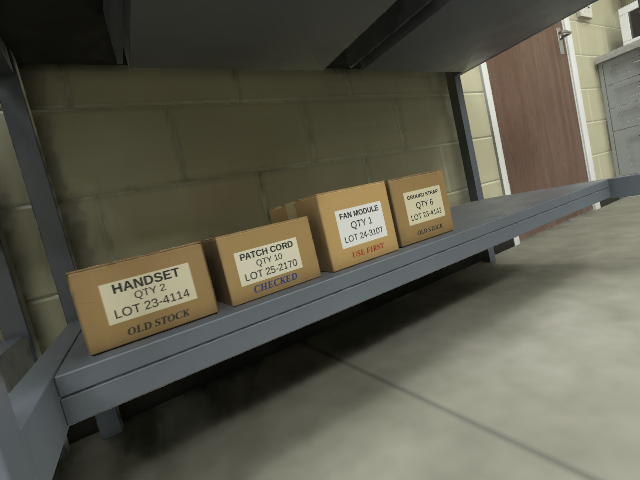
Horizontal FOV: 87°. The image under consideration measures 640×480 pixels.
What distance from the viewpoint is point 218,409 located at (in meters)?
0.74

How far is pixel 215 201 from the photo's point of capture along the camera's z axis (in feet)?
3.05

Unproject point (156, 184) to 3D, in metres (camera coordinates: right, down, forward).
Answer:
(-0.414, -0.140, 0.861)

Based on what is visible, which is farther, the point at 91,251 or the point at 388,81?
the point at 388,81

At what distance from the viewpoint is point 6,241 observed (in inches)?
28.01

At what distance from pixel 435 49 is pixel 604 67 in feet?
6.64

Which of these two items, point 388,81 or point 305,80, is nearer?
point 305,80

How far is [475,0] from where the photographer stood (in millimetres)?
684

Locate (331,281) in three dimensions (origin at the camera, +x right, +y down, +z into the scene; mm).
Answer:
(18, 63, 518)

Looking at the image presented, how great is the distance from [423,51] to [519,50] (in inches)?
48.86

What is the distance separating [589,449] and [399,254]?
0.35 m

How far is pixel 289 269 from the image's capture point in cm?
51.5

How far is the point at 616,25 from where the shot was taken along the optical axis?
2.36m

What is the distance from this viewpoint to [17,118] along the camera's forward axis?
2.215 feet

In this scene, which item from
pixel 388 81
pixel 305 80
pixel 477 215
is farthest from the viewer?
pixel 388 81

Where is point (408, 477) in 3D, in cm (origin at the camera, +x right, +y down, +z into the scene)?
(11.7, 31.3, 44.8)

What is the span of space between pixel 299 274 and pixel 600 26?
2919 mm

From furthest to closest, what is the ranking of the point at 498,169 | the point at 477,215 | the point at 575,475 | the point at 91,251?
the point at 498,169
the point at 477,215
the point at 91,251
the point at 575,475

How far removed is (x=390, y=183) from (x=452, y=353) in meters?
0.40

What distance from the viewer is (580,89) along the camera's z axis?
2.02 metres

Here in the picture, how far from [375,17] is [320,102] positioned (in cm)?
46.9

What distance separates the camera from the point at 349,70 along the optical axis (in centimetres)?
118.2

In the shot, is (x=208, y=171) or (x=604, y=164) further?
(x=604, y=164)
